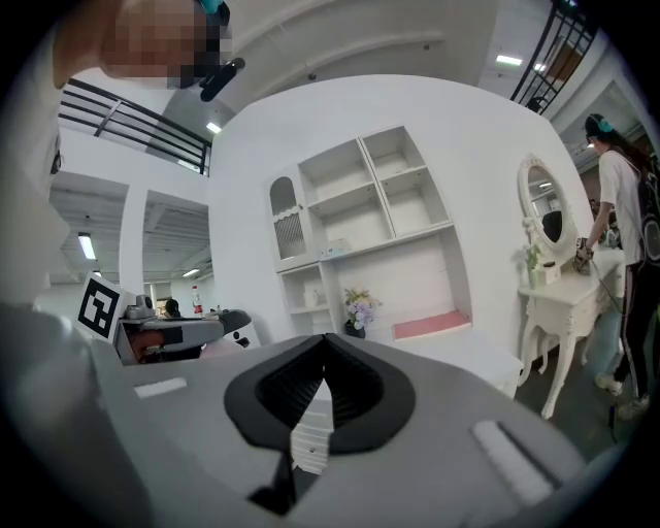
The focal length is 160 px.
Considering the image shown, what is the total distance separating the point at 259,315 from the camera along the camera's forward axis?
1.381 meters

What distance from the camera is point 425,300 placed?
90.5 cm

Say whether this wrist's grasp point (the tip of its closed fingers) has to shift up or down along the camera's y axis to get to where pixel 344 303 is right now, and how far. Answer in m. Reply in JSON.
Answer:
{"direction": "down", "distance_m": 0.244}

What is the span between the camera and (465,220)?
0.759m

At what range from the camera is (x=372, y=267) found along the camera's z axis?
3.379 feet

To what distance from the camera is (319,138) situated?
3.727ft

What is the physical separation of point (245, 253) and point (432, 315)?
5.395ft

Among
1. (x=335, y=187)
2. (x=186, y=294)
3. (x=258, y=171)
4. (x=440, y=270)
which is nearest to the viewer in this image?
(x=440, y=270)

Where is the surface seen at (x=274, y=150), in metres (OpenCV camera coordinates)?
(-0.519, -1.093, 1.301)

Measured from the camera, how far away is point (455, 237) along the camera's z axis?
2.206 ft

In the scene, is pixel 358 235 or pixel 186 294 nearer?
pixel 358 235

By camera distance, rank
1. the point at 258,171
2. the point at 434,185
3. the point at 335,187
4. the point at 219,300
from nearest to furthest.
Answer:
1. the point at 434,185
2. the point at 335,187
3. the point at 258,171
4. the point at 219,300

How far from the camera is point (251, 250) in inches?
55.12

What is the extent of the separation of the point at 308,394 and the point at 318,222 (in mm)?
992

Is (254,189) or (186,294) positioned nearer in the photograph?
(254,189)

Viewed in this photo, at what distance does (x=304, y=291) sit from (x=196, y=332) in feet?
3.352

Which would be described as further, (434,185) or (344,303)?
(344,303)

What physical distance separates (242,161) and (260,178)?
468 mm

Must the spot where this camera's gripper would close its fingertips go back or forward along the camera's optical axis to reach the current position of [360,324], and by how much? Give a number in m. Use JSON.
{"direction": "forward", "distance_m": 0.651}

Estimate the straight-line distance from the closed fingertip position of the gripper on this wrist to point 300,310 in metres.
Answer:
0.885

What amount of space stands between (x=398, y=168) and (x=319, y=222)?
2.271ft

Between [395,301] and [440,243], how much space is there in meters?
0.479

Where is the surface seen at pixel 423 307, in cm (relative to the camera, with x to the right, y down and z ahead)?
(62.7, 30.7, 90.6)

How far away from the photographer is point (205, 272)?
457.0 centimetres

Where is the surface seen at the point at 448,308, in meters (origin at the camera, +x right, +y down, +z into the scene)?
(0.782, 0.311, 0.842)

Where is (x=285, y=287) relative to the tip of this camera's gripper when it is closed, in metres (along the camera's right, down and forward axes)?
(-0.269, 0.117, 0.877)

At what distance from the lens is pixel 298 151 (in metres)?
1.206
